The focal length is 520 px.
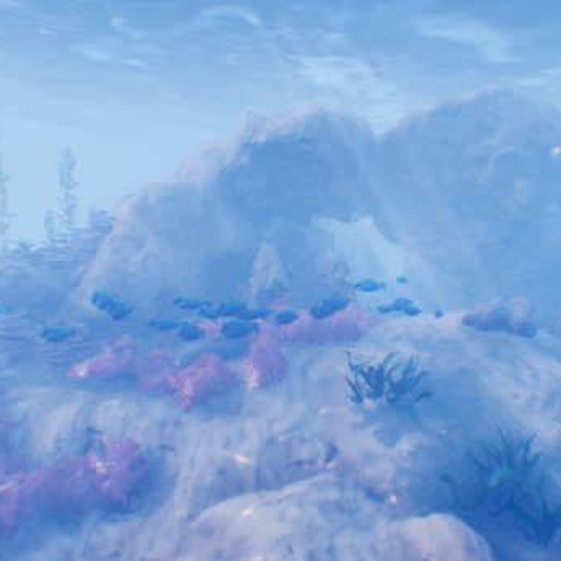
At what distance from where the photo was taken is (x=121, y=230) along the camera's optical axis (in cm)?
1665

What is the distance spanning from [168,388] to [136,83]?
1003 inches

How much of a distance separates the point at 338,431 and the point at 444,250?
487 inches

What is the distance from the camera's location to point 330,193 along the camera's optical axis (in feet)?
61.4

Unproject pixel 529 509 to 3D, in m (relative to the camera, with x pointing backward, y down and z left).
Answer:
(-7.83, 3.57, -3.90)

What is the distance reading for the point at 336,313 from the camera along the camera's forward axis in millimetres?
14399

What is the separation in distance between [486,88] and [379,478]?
1562 centimetres

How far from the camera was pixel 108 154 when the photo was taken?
82.3 m

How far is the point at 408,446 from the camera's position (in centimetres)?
999

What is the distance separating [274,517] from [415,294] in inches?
714

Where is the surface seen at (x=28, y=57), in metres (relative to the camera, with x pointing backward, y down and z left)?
(-27.14, -11.06, 12.32)

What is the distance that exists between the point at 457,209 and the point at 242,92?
64.0 ft

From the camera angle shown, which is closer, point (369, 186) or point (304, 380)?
point (304, 380)

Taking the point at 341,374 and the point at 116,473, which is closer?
the point at 116,473

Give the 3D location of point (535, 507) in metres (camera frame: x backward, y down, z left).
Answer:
(-7.93, 3.60, -4.05)

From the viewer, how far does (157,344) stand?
1499cm

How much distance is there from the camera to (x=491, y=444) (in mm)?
9331

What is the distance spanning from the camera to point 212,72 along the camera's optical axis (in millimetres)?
29244

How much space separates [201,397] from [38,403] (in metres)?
3.81

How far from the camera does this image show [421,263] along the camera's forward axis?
2618 centimetres

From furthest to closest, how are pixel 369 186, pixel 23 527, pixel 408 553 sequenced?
pixel 369 186, pixel 23 527, pixel 408 553

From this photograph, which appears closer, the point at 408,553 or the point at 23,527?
the point at 408,553

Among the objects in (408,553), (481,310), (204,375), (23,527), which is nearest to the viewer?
(408,553)
